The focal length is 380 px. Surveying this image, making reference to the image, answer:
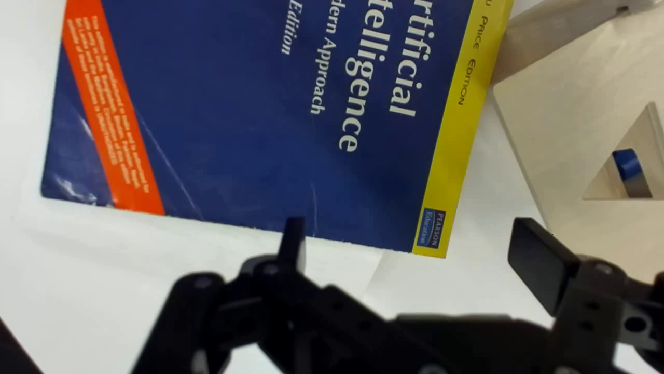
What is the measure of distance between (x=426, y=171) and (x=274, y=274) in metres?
0.156

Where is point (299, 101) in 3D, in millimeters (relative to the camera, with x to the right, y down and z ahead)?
(-21, -52, 226)

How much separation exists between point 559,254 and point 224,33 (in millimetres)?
195

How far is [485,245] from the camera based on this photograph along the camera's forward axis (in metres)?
0.276

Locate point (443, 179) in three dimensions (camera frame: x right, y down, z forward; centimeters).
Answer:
(7.0, -0.6, 24.6)

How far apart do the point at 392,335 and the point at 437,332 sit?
0.017 meters

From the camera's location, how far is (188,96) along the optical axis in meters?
0.215

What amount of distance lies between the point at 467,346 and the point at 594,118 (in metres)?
0.126

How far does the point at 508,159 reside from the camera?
26.2 cm

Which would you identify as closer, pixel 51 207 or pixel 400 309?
pixel 51 207

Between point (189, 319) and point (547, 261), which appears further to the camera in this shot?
point (547, 261)

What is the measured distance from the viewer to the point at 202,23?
21.1 centimetres

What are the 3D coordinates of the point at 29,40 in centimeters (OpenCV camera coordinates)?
(-17.9, -8.7, 22.3)

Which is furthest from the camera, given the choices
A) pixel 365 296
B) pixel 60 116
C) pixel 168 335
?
pixel 365 296

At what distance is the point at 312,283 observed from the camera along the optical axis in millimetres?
103

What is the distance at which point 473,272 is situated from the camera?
28.1cm

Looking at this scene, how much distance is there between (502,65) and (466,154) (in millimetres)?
61

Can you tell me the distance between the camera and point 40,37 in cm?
22.4

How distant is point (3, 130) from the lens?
230 mm

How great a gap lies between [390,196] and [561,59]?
4.71 inches

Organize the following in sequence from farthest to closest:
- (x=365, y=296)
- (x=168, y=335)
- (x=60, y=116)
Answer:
(x=365, y=296)
(x=60, y=116)
(x=168, y=335)

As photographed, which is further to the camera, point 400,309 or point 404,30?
point 400,309

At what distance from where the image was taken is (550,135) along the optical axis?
6.32 inches
